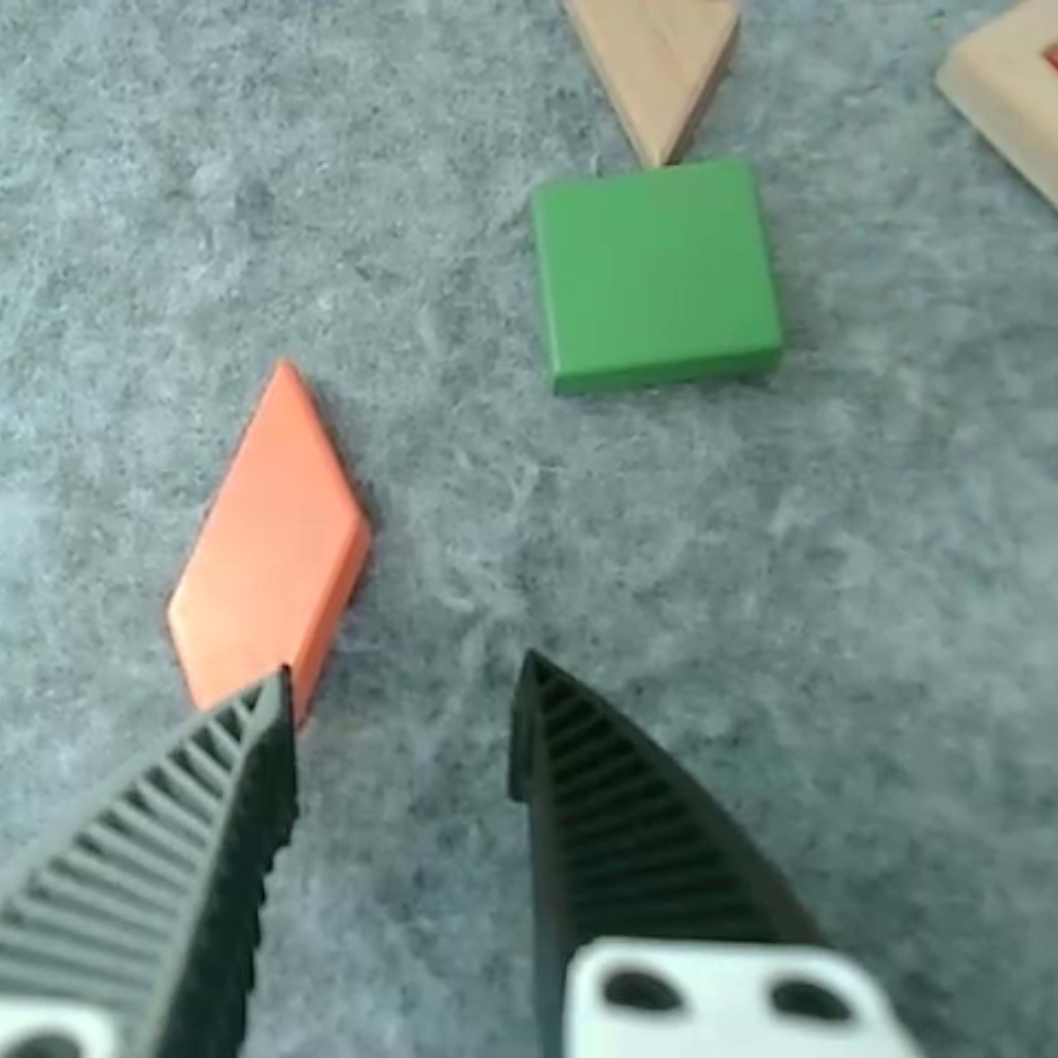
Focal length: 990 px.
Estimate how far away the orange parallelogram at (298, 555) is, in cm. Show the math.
Real size ≈ 2.5 cm
Edge pixels: (206, 520), (358, 579)
Size in pixels = √((358 − 206)² + (579 − 520)²) = 163 px
Depth = focal length × real size ÷ size in pixels = 990 × 2.5 ÷ 163 = 15.2 cm
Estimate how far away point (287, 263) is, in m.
0.165
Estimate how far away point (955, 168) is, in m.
0.151
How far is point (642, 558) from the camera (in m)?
0.143
